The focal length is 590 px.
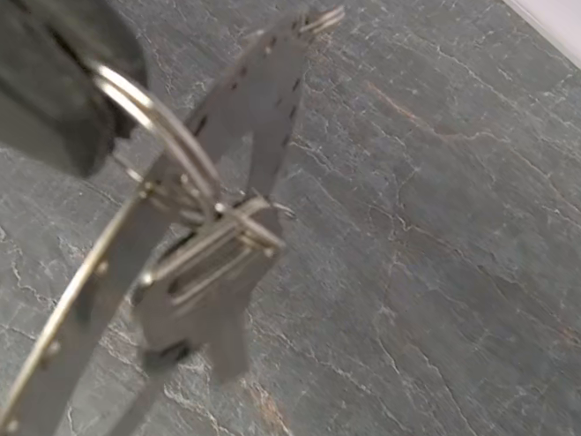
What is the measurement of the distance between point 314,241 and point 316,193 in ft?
0.12

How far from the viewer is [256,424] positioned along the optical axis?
13.50 inches

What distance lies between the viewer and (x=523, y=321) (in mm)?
412

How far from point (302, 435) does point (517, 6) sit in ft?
1.50

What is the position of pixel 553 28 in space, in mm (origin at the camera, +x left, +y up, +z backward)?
(-247, 169, -590)

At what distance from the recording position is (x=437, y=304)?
0.41 metres

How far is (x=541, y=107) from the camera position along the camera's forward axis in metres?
0.53

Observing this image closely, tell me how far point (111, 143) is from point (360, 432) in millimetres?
320

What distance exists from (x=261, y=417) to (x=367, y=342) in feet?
0.27

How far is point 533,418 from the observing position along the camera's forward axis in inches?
14.82

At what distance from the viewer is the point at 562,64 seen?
1.850 feet

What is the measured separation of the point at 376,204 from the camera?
442 millimetres

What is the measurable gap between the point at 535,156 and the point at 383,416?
251 mm

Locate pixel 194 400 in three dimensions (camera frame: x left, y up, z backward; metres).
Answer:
(0.057, -0.100, -0.343)

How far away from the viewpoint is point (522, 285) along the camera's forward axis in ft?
1.40

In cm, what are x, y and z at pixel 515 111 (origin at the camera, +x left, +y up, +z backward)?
(-18.7, 8.4, -52.0)

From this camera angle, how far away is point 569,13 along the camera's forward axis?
0.59 m
